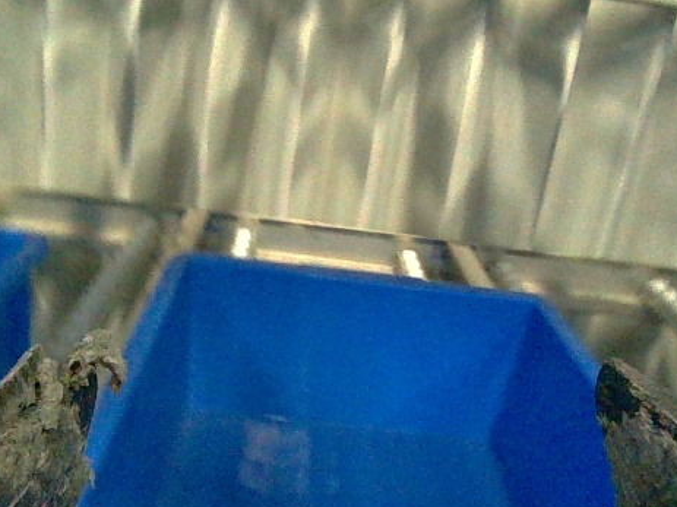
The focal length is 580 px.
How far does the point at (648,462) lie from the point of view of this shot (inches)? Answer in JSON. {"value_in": 3.5}
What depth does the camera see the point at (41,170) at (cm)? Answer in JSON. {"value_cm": 96.2}
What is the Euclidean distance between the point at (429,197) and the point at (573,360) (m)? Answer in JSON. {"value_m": 0.505}
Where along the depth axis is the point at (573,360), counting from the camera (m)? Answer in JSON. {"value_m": 0.528}
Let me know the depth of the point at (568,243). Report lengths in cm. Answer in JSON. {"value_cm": 102.4}
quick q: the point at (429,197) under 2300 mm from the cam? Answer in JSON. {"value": true}
